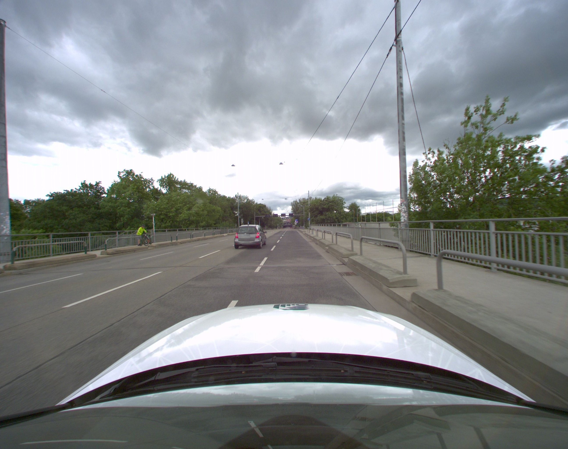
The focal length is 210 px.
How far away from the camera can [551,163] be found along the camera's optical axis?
6.99 m

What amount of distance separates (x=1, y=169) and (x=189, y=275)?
40.8ft

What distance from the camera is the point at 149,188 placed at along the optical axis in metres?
44.2

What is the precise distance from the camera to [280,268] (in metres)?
7.46

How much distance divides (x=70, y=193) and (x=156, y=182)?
16548 mm

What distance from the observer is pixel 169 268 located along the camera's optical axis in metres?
7.66

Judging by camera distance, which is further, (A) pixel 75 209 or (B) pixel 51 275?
(A) pixel 75 209

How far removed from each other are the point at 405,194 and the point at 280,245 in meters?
8.83

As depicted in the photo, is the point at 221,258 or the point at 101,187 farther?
the point at 101,187

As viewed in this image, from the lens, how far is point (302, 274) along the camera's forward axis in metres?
6.43

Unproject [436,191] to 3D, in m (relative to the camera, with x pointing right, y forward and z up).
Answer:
(7.27, 10.38, 1.51)

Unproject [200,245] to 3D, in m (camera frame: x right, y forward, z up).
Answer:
(-7.48, 18.13, -1.87)

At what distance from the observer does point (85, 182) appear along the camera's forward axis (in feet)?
131

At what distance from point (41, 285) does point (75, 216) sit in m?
39.6

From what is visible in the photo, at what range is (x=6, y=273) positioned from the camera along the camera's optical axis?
7897 mm

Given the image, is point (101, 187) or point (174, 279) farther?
point (101, 187)

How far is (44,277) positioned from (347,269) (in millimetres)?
10251

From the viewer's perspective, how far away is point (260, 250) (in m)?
12.7

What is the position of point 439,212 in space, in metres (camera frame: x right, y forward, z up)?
(7.83, 10.96, 0.57)

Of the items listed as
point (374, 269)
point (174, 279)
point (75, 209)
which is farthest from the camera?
point (75, 209)

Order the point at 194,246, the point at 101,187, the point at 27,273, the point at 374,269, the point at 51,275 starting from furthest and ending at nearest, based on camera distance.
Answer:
the point at 101,187 → the point at 194,246 → the point at 27,273 → the point at 51,275 → the point at 374,269

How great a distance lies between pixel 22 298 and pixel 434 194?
584 inches

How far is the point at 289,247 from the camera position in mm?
14427
